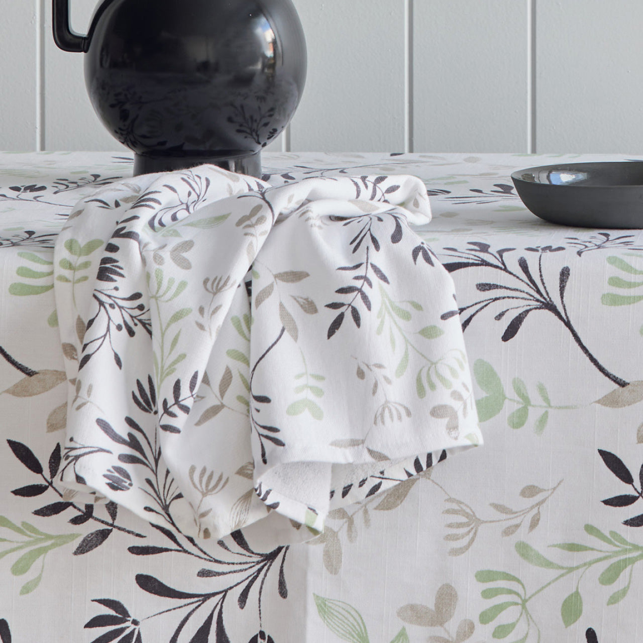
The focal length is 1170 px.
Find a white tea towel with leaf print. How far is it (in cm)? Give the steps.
Position in the image: (254, 349)
Edges: (64, 346), (463, 352)
Span in pixels = sqrt((463 - 64)**2 + (352 - 346)**2) = 399 px
Actual span ~ 33.0 cm
Depth = focal length * actual span / span in pixels = 1170 * 33.0 / 399 = 96.8 cm
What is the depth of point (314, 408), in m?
0.946
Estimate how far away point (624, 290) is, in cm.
99.7
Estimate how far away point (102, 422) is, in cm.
95.4
